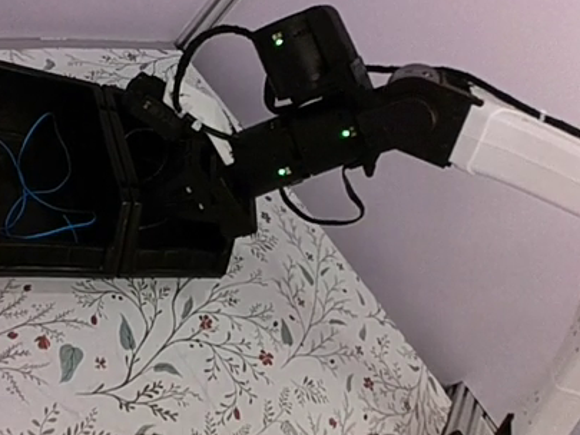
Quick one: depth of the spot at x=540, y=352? About 669 mm.
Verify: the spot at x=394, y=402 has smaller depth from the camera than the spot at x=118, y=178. No.
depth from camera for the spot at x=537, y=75 About 584 mm.
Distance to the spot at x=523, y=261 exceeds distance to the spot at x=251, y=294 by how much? About 125 mm.
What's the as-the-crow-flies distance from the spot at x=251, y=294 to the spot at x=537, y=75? About 470 mm.
